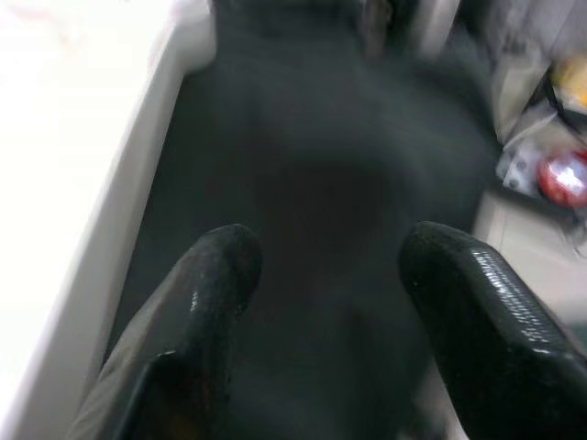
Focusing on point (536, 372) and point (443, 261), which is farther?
point (443, 261)

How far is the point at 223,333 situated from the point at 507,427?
4.9cm

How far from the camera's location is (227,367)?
7.3cm

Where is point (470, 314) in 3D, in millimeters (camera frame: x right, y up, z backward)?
(30, -17, -65)

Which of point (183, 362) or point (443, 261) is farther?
point (443, 261)

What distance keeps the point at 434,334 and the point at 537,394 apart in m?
0.02

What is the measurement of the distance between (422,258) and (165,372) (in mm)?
58

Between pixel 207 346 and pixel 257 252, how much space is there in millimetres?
38

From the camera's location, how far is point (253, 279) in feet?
0.31

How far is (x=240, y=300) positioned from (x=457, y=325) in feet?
0.14

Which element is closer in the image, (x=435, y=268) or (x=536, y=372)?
(x=536, y=372)

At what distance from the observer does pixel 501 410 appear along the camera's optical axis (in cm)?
6.0

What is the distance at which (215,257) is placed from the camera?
0.07 m

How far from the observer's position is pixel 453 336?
0.07 m

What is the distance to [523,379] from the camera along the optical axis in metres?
0.06

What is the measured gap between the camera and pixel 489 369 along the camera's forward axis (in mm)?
61

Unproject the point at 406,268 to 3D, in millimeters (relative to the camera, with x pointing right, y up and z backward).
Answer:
(27, -12, -94)

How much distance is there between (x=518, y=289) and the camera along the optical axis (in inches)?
2.45

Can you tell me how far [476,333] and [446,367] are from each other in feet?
0.04

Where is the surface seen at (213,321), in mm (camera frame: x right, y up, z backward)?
(-14, -17, -63)

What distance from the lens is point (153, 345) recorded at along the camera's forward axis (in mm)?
56
